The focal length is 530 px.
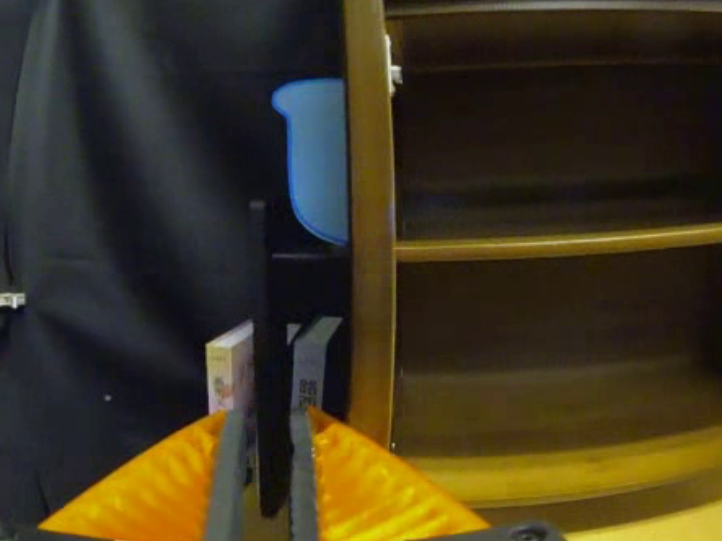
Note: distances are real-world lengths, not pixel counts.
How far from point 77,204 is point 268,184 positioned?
1.128ft

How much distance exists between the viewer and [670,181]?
2.273ft

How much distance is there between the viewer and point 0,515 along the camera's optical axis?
674 millimetres

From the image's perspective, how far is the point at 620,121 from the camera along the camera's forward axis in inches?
27.18

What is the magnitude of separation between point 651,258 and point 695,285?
0.11 m

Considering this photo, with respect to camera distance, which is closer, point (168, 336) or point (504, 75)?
point (504, 75)

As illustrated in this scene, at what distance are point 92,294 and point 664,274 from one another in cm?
96.2

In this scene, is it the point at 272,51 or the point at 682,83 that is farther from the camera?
the point at 272,51

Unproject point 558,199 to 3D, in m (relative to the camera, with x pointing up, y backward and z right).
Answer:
(0.106, -0.738, 0.297)

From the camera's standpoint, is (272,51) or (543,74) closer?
(543,74)

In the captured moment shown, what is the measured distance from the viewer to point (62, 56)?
2.479ft

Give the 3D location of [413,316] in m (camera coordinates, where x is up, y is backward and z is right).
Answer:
(-0.085, -0.828, 0.084)

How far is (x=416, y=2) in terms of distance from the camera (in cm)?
37.9

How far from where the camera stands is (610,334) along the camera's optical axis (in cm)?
78.0

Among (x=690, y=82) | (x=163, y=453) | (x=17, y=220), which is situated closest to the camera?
(x=163, y=453)

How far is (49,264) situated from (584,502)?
2.904ft

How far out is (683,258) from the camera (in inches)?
29.12

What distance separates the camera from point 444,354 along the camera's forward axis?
83.1cm

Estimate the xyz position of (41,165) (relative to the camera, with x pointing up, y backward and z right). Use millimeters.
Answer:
(186, -756, -545)

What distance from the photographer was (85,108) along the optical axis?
0.78 metres

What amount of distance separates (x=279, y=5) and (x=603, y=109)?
580 mm

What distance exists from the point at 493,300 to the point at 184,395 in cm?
55.8

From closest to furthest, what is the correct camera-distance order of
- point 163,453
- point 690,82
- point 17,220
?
point 163,453, point 690,82, point 17,220
